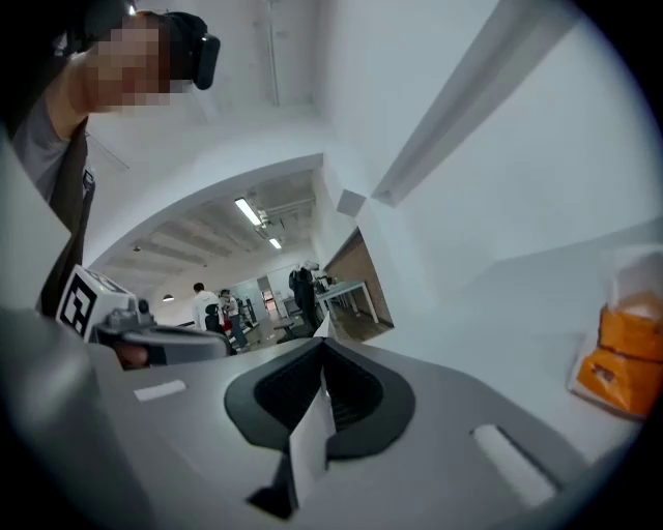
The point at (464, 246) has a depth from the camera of 709 millimeters.
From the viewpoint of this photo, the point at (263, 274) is 5071 millimeters away.
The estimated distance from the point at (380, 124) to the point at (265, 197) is 3080 millimeters.
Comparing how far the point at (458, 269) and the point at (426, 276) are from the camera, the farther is the point at (426, 276).
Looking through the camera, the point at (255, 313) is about 4818 millimeters away.
